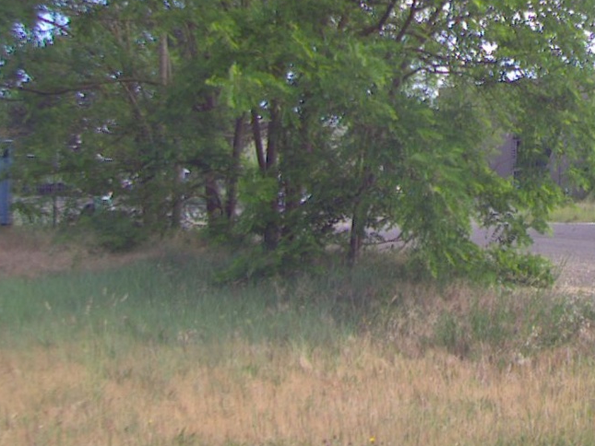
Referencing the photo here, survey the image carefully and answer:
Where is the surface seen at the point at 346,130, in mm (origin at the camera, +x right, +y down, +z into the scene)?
(459, -802, 8227)

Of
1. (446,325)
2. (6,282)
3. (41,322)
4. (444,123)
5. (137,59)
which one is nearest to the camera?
(446,325)

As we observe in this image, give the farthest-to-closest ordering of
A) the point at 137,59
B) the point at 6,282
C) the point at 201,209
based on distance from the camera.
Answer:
the point at 137,59 → the point at 201,209 → the point at 6,282

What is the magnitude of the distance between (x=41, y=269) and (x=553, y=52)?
18.5ft

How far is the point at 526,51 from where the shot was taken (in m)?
8.80

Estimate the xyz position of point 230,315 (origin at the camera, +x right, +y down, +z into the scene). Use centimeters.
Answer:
(-53, 75, 802)

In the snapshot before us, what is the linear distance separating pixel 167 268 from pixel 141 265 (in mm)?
255

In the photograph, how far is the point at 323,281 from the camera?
8.76 meters

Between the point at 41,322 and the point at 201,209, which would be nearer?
the point at 41,322

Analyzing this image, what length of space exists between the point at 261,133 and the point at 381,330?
17.6ft

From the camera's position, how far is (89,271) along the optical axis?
32.7 feet

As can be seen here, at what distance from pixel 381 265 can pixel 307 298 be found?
68.4 inches

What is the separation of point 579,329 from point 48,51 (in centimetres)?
1068

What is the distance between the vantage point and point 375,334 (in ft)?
25.1

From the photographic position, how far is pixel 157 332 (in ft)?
25.4

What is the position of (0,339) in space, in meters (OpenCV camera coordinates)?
(-2.20, 0.85, 7.51)

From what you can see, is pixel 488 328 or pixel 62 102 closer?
pixel 488 328

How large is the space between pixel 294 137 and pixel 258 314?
8.68 feet

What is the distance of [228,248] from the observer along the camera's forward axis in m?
12.0

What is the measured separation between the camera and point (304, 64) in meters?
7.76

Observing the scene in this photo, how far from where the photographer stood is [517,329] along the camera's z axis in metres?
7.49

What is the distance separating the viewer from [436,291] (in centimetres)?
871

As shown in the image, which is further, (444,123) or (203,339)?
(444,123)
